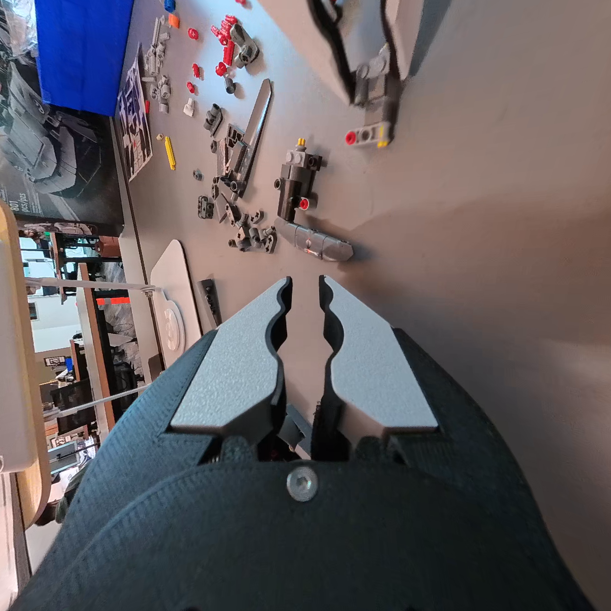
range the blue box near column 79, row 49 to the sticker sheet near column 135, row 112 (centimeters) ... 11.9
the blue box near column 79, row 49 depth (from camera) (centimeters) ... 39.3
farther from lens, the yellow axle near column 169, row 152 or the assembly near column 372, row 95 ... yellow axle
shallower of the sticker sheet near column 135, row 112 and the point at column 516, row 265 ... point at column 516, row 265
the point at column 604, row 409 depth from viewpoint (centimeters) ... 8.8
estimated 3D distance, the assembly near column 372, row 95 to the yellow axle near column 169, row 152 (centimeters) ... 30.3
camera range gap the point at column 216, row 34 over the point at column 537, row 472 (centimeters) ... 11.8
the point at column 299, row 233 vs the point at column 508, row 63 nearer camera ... point at column 508, row 63
